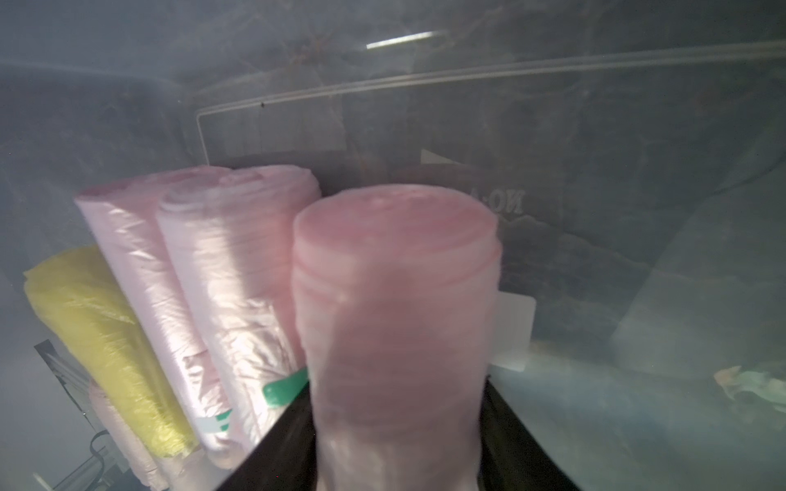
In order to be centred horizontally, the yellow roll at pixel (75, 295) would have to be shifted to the right.
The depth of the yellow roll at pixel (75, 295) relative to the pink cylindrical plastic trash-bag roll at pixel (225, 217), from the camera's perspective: farther.
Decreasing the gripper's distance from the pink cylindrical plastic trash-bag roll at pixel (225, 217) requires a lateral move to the left.
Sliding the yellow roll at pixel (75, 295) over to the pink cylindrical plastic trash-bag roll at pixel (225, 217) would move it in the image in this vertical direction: up.
